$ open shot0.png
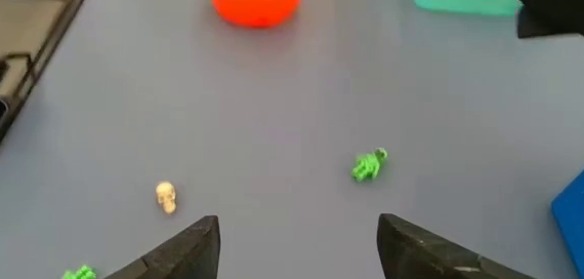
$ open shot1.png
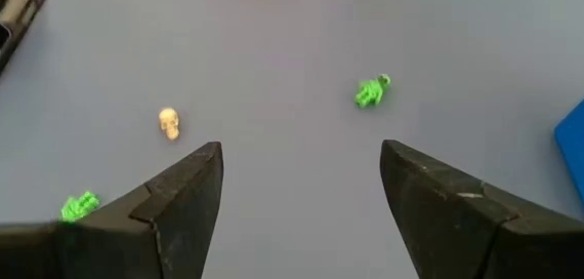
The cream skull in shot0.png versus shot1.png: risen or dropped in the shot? dropped
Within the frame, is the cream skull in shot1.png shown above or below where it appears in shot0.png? above
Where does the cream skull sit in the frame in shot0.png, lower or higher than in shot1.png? lower
